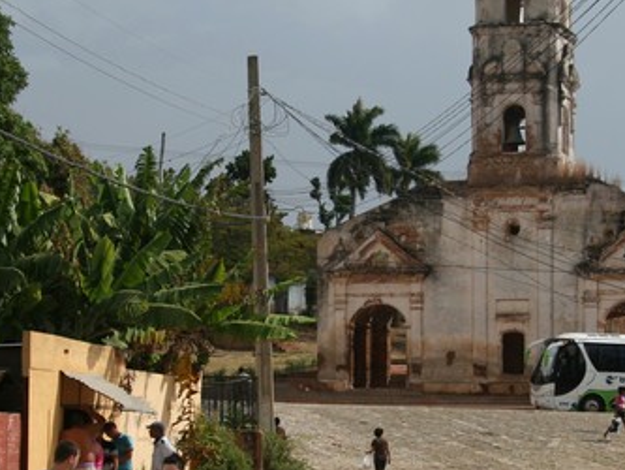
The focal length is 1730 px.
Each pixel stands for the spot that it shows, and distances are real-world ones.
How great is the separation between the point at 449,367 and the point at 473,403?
13.8 feet

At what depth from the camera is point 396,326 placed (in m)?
66.7

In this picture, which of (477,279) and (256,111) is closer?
(256,111)

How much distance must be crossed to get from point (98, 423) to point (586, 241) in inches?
1552

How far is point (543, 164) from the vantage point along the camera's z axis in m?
61.1

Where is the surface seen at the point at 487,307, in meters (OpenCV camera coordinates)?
(6.26, 2.59, 61.73)

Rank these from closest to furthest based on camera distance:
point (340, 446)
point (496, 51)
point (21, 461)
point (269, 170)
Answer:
point (21, 461), point (340, 446), point (496, 51), point (269, 170)

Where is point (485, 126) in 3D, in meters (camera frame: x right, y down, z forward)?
(6.19, -3.87, 62.01)

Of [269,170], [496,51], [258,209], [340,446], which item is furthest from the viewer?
[269,170]

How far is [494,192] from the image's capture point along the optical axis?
202ft

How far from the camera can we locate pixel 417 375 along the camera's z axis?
62.1 metres

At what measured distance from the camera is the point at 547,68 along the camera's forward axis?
5998 centimetres

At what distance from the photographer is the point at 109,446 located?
2359 centimetres

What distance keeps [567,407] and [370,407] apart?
688 centimetres

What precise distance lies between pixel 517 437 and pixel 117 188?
1993 centimetres

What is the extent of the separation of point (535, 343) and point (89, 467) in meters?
40.0

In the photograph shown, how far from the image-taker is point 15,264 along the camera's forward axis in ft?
81.5

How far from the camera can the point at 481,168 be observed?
203 ft

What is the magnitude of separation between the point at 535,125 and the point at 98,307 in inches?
1475

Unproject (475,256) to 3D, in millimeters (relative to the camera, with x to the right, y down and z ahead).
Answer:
(5861, 774, 61877)

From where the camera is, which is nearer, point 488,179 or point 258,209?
point 258,209

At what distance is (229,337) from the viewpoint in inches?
1123

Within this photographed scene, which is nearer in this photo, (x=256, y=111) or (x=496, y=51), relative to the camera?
(x=256, y=111)
